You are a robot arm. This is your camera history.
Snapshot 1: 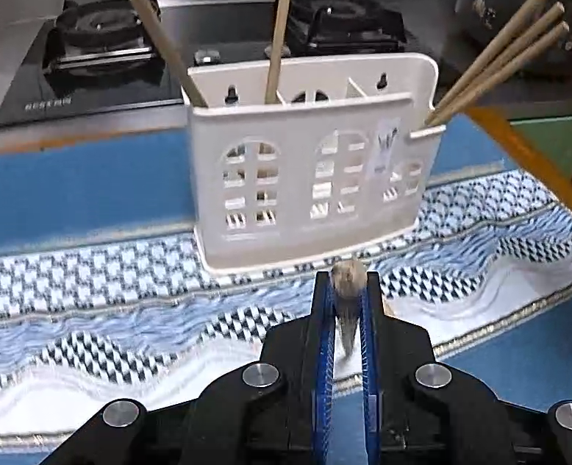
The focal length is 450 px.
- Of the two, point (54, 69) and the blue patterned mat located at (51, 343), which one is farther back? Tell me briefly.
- That's point (54, 69).
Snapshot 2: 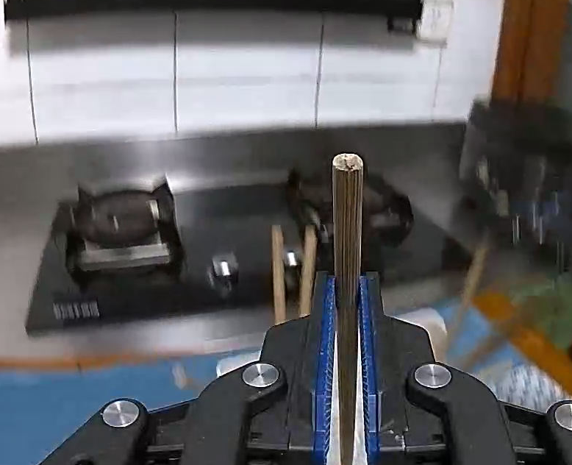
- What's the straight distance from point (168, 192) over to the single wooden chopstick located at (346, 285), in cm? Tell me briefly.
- That's roughly 77.7 cm.
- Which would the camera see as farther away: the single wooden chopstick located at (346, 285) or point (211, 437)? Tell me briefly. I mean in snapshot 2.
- The single wooden chopstick located at (346, 285) is the more distant one.
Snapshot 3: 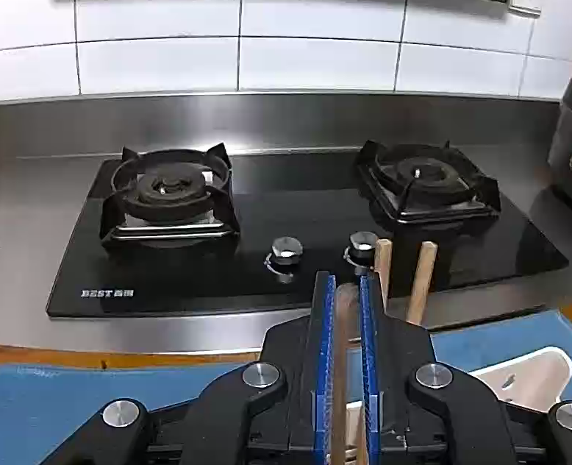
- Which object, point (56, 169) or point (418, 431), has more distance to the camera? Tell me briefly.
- Point (56, 169) is further away.
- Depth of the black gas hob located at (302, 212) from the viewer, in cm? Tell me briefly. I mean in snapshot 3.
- I'd estimate 72.7 cm.
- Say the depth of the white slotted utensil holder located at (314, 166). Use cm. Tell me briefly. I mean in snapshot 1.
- Roughly 29.9 cm from the viewpoint.
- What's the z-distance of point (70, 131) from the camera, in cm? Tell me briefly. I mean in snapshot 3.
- 83.5 cm, roughly.
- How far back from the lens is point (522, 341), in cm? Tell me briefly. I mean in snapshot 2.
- About 54.9 cm.
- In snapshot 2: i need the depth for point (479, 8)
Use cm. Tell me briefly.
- Approximately 100.5 cm.
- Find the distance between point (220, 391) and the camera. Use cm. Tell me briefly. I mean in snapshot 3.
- I'd estimate 8.1 cm.
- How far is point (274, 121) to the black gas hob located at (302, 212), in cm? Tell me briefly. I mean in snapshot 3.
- Around 25.2 cm.
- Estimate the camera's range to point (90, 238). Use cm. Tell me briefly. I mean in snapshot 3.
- That's 63.6 cm.
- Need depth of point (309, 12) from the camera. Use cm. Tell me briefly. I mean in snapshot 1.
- Roughly 73.8 cm from the viewpoint.
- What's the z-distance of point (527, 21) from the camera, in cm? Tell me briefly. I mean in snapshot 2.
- It's about 96.8 cm away.
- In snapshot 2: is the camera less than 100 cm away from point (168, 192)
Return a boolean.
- true
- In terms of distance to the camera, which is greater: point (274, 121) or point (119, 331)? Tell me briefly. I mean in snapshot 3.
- Point (274, 121) lies farther out.
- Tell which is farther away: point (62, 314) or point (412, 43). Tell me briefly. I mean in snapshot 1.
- Point (412, 43) is deeper.
